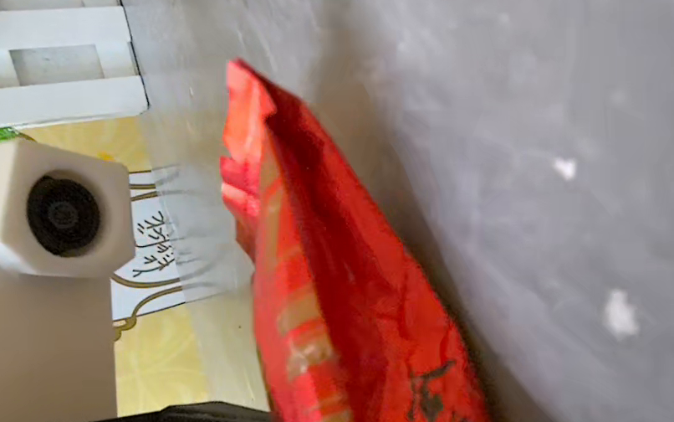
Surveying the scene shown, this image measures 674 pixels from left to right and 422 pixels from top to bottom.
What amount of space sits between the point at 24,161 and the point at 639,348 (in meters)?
0.16

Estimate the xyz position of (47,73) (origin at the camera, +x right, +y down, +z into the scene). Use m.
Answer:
(-0.173, -0.073, 0.396)

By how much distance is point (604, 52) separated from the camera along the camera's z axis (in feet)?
0.18

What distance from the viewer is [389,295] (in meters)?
0.09

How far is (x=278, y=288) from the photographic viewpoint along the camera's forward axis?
0.288ft

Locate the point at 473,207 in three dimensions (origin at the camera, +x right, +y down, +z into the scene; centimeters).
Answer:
(2.0, 0.0, 7.9)

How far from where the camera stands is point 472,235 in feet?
0.26

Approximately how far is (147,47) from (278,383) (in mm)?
305

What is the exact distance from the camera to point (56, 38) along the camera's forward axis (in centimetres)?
39.4

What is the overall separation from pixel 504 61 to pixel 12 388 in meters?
0.15

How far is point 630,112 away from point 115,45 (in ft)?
1.31

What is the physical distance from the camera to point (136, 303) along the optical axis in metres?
0.57

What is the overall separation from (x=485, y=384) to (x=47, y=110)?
37.7 cm

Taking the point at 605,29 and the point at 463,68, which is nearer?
the point at 605,29

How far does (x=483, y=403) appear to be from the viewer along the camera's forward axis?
0.269 ft

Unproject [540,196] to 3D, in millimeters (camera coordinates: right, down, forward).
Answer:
(25, -1, 66)

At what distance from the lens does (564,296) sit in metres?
0.06

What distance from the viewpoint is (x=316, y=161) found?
0.09 metres
